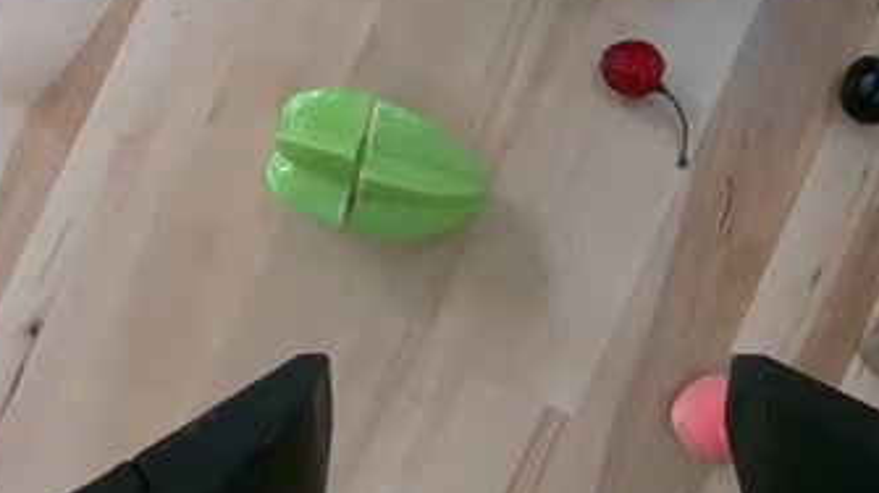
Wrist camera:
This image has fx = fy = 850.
To push the dark ball at (875, 95) toward the pink ball at (701, 405), should I put my hand on the right or left side of the dark ball at (875, 95), as seen from the camera? Right
A crop window is centered on the red cherry at (631, 64). To re-center it on the light green ridged fruit at (373, 174), which way should it slide, right or left? Left
Should someone who says the dark ball at (875, 95) appears left of the gripper in the wrist camera view be corrected? Yes
Explaining to a person looking back at the camera: is the red cherry at (631, 64) on their right or left relative to the light green ridged fruit at (373, 174)? Left
Placing a thin print of this photo face down on a lightbox and looking down through the paper, which side would the pink ball at (701, 405) appear on: left or right? Left
